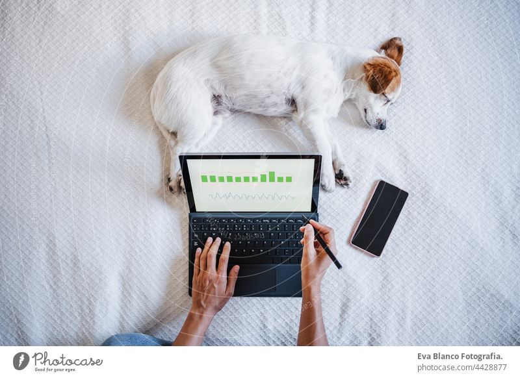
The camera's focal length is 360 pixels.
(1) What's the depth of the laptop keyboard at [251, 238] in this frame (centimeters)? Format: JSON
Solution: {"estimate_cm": 78.4}
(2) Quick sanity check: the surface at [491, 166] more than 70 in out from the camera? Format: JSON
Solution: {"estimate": false}
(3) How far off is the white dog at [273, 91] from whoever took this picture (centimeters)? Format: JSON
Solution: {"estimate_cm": 74.9}
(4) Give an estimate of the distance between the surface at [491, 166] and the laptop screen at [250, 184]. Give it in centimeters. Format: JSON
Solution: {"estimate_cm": 54.4}
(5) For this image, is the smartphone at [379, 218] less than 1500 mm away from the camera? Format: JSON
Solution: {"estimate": true}
